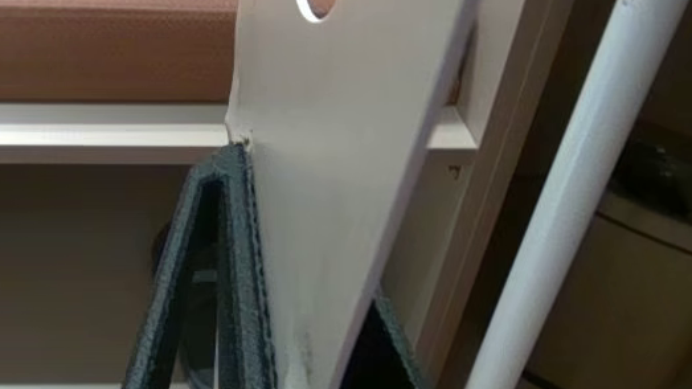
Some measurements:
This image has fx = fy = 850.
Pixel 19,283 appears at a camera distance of 0.989 m.
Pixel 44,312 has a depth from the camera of 0.966 m.
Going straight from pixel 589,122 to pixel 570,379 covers 0.535 m.
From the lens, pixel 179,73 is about 0.687 m away.
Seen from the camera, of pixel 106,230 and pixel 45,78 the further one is pixel 106,230.
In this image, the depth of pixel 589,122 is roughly 0.634 m.
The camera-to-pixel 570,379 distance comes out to 1.085 m.
